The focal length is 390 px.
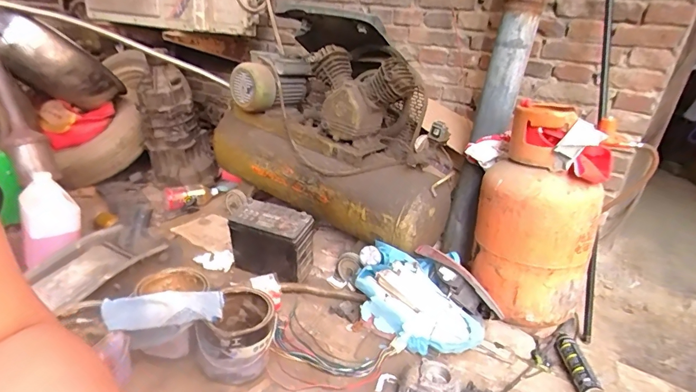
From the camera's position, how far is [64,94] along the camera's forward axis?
4.961 ft

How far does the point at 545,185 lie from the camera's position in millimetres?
955

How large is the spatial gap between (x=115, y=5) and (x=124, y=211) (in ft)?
3.105

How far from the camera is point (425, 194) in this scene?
1153 mm

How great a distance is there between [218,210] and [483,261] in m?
1.093

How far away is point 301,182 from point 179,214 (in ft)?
1.799

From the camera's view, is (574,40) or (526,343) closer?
(526,343)

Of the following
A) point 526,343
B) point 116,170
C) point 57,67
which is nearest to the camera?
point 526,343

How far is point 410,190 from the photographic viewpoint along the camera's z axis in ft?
3.770

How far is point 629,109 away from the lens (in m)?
1.149

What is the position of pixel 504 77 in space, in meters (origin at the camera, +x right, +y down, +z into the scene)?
(0.493, -0.373, 1.225)

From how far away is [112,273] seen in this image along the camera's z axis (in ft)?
3.128

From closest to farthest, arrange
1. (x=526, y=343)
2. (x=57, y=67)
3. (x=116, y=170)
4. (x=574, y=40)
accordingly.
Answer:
(x=526, y=343), (x=574, y=40), (x=57, y=67), (x=116, y=170)

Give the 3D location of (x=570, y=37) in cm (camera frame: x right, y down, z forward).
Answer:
(69.5, -49.5, 121.9)

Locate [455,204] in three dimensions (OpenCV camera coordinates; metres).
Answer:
(0.389, 0.032, 1.411)

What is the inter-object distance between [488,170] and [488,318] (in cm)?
42.6

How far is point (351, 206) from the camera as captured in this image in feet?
4.108

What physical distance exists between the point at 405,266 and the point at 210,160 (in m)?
1.123

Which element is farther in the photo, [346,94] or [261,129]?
[261,129]

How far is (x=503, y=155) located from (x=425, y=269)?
0.430 meters

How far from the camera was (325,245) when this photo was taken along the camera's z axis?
1454 millimetres

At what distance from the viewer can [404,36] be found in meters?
1.590
